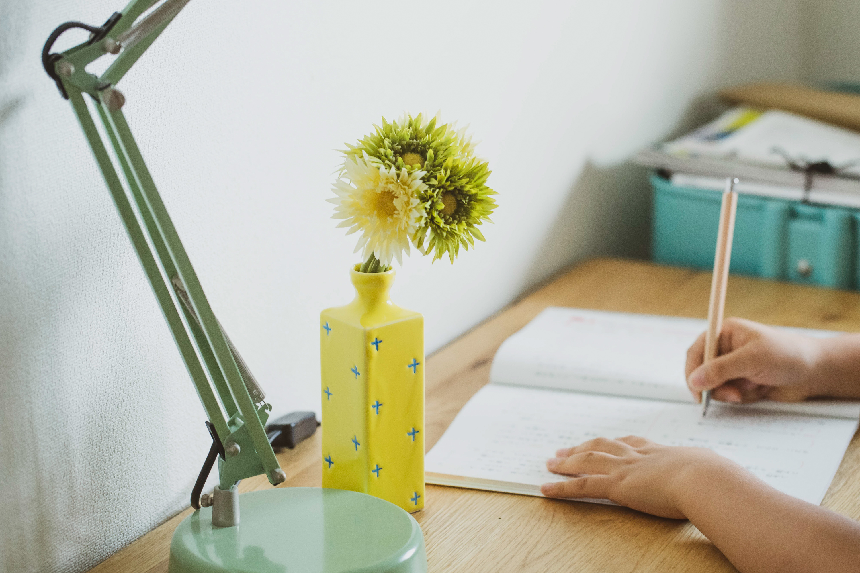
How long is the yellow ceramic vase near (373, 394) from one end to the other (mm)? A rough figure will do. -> about 140 millimetres
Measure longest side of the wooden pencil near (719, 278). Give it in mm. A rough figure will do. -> about 181 millimetres
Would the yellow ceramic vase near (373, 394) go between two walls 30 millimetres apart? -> no
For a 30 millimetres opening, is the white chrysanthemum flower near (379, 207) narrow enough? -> no
